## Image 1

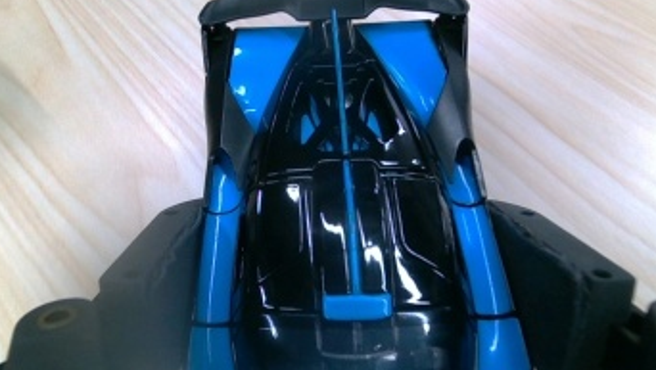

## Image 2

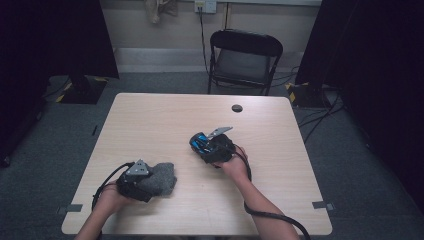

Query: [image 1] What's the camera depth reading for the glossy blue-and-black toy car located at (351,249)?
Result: Around 70 mm.
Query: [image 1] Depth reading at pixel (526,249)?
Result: Around 73 mm.
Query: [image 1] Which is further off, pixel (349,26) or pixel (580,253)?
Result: Pixel (349,26).
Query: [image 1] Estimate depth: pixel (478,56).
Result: Around 170 mm.
